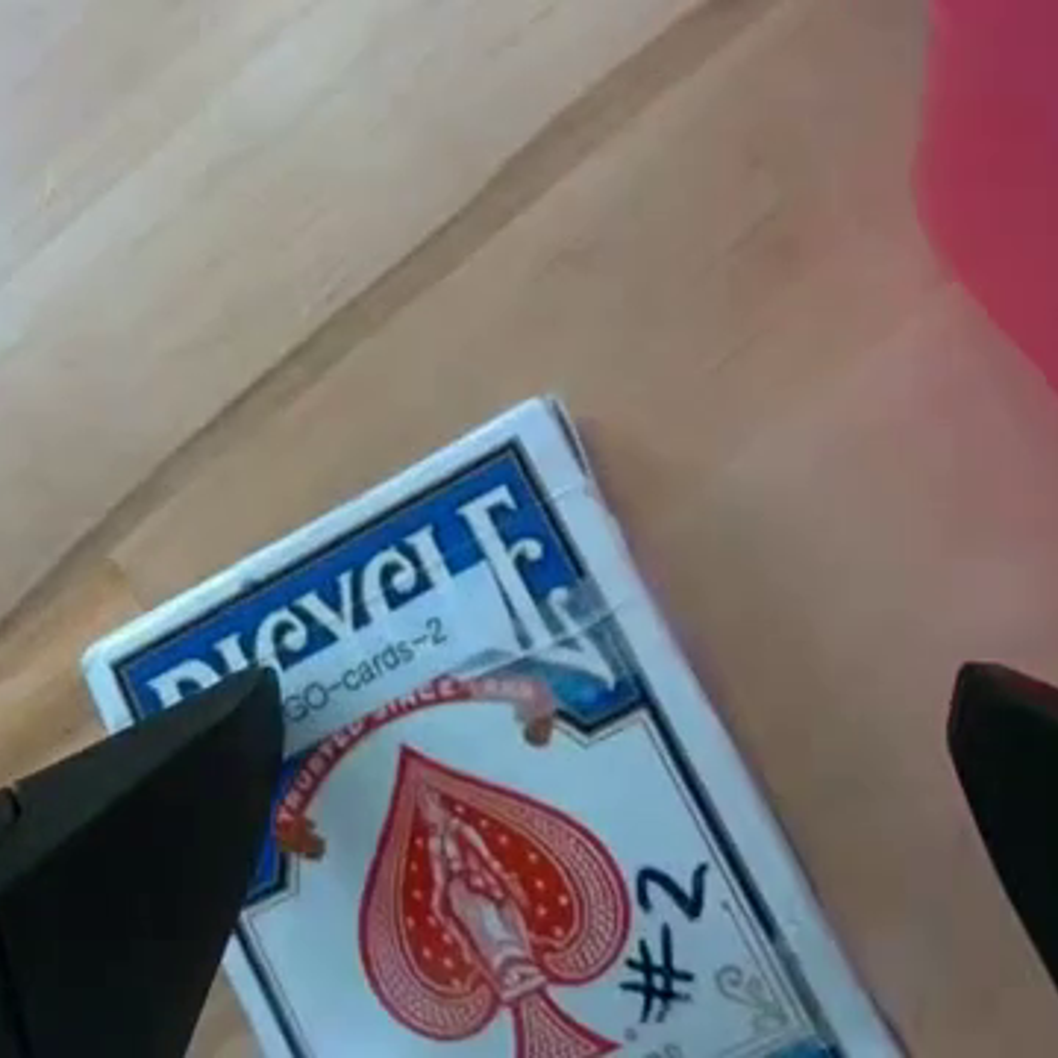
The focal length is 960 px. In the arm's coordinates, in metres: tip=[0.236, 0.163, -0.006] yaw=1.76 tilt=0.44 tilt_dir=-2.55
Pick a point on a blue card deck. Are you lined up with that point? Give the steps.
Blue card deck: at (468, 794)
Where the gripper would land: (625, 704)
Offset right in the picture ≈ -0.018 m
Offset up in the picture ≈ -0.010 m
Picture right, in the arm's axes = (cos(yaw), sin(yaw)) = (cos(1.76), sin(1.76)) = (-0.188, 0.982)
Picture up, in the arm's axes = (-sin(yaw), cos(yaw)) = (-0.982, -0.188)
Move = offset right × picture right + offset up × picture up = -0.018 × (-0.188, 0.982) + (-0.010) × (-0.982, -0.188) = (0.013, -0.016) m
New position = tip + move = (0.236, 0.163) + (0.013, -0.016) = (0.249, 0.147) m
Length of the move = √(0.013² + (-0.016)²) = 0.021 m
Lined up (within 0.02 m)? 0.021 ≥ 0.02, so no
